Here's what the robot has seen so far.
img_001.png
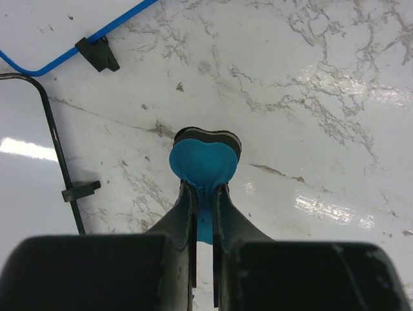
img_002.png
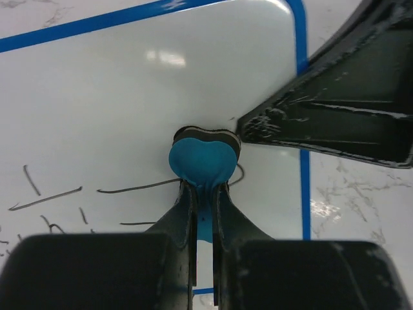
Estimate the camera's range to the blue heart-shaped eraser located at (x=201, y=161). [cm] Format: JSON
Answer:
{"value_cm": 12.7}
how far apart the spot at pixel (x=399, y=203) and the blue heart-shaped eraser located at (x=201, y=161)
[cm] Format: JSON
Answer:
{"value_cm": 21.6}
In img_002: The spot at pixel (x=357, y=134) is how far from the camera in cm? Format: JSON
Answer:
{"value_cm": 12.6}
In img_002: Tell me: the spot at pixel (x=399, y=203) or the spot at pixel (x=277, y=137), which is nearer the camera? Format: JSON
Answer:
{"value": "spot at pixel (x=277, y=137)"}
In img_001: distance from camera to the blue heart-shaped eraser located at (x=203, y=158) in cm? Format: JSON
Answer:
{"value_cm": 12.8}
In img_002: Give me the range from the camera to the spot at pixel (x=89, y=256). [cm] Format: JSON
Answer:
{"value_cm": 3.3}
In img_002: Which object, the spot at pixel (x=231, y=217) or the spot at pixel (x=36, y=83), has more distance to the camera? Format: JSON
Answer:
{"value": "spot at pixel (x=36, y=83)"}
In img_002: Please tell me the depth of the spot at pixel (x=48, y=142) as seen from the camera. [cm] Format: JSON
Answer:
{"value_cm": 16.0}
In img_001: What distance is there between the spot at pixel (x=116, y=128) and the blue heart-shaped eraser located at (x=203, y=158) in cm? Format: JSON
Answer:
{"value_cm": 19.0}
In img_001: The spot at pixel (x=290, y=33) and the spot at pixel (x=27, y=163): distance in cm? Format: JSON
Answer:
{"value_cm": 29.5}
